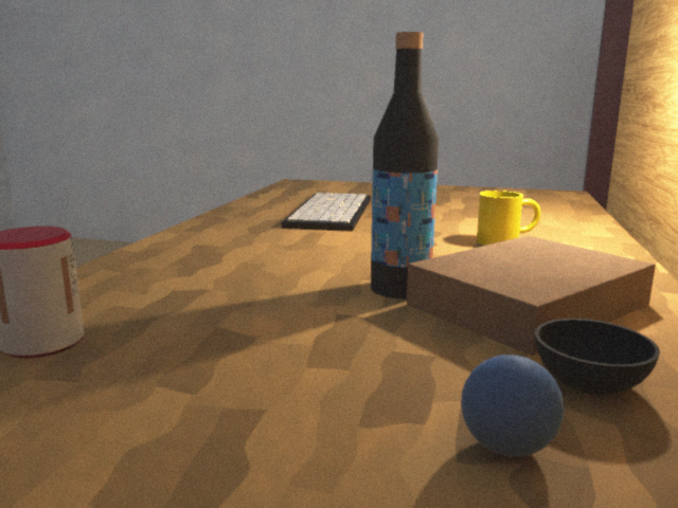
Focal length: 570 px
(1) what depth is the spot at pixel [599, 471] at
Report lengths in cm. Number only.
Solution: 37
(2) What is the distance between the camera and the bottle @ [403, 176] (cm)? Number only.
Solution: 65
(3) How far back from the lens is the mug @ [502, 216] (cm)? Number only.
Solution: 90
